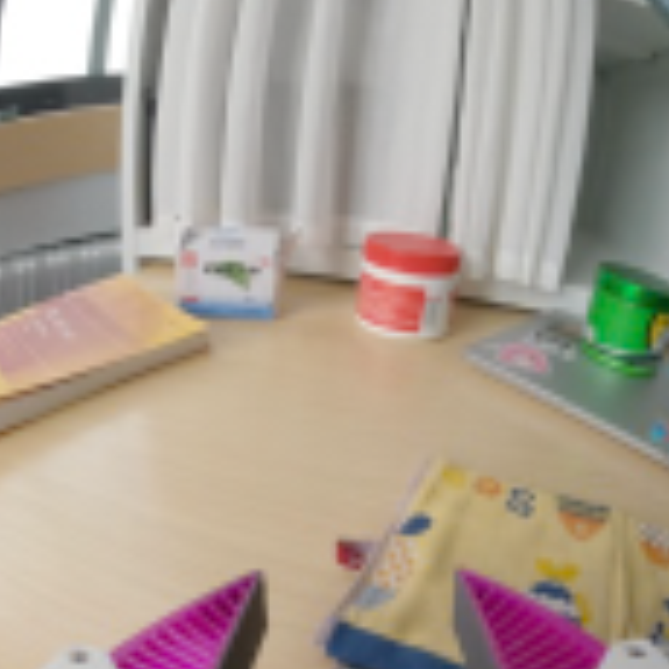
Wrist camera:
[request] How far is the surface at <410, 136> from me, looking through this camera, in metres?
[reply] 0.535
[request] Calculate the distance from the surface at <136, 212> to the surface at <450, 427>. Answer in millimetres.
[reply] 506
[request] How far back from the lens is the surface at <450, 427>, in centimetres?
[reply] 35.2
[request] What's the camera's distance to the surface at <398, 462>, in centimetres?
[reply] 31.2
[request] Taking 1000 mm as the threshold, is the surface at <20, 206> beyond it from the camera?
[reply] no
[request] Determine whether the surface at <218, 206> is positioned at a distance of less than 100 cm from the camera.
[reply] yes
